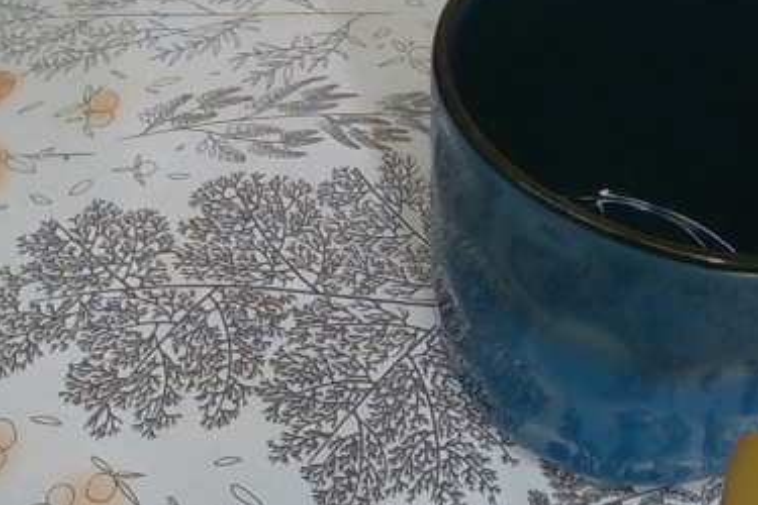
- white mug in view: No.
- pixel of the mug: (x=682, y=205)
